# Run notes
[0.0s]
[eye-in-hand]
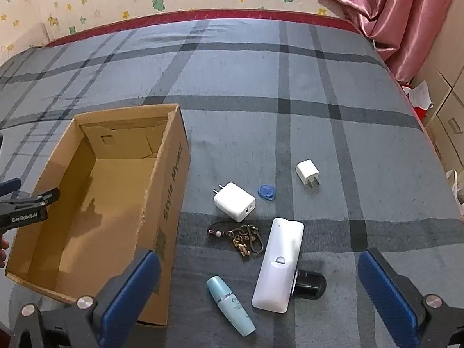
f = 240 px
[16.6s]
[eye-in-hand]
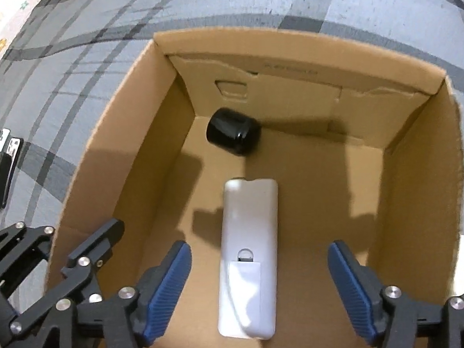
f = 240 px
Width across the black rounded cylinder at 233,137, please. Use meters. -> Approximately 0.05 metres.
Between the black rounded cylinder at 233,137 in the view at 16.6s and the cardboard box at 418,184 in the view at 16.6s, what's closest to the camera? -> That would be the cardboard box.
